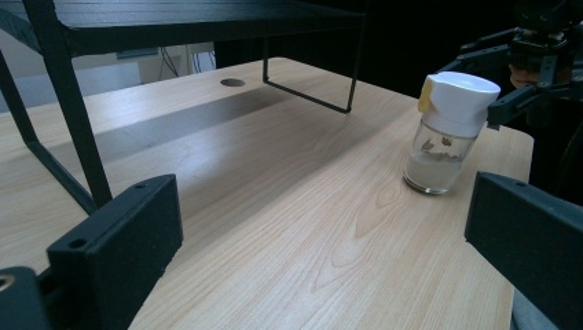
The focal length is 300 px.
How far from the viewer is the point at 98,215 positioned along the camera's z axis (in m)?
0.067

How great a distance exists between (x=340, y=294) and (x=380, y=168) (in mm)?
260

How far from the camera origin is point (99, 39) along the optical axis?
22.5 centimetres

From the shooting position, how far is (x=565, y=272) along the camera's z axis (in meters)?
0.067

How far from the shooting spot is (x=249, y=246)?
1.048 ft

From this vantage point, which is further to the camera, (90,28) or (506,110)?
(506,110)

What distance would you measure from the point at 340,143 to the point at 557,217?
0.483 metres

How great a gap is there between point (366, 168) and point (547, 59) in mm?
268

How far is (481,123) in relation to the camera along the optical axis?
37.2cm

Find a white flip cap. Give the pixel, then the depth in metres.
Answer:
[446,131], 0.379 metres

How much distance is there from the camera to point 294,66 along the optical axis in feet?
3.211

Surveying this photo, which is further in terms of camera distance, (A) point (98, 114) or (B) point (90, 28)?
(A) point (98, 114)

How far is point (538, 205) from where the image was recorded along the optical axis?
0.073m

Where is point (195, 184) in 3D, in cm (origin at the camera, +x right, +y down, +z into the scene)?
(-12.7, 2.6, 39.8)

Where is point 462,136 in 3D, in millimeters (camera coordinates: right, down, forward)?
(217, -36, 376)

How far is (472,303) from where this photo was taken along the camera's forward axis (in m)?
0.290

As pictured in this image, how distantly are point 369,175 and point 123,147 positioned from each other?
38.2 cm

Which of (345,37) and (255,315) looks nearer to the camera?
(255,315)
